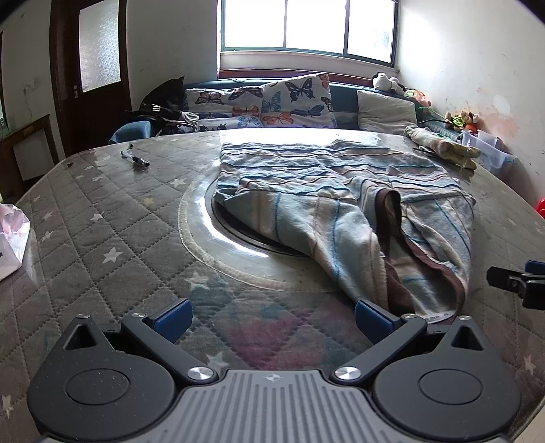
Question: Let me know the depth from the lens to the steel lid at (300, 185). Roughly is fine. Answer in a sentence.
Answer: I can't see the steel lid here.

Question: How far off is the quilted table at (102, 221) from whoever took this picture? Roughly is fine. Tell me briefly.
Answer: Looks like 28 cm.

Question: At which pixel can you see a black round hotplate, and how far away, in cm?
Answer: I don't see any black round hotplate in this image.

